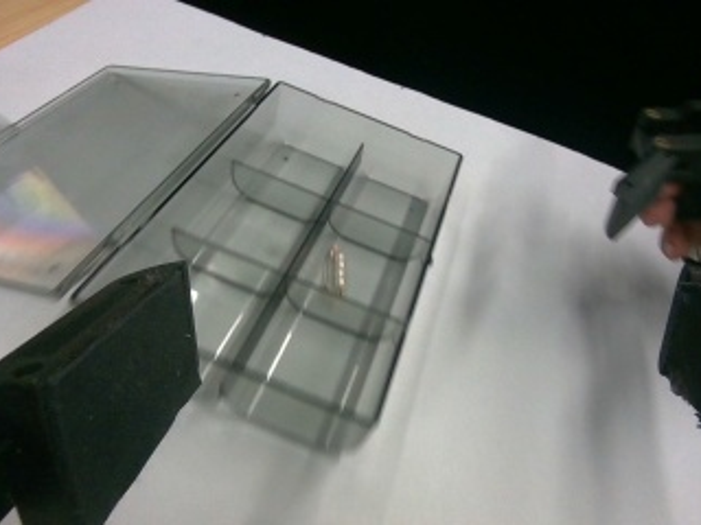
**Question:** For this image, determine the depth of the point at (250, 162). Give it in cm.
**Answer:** around 30.6 cm

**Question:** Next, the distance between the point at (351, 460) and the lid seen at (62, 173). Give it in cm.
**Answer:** around 22.2 cm

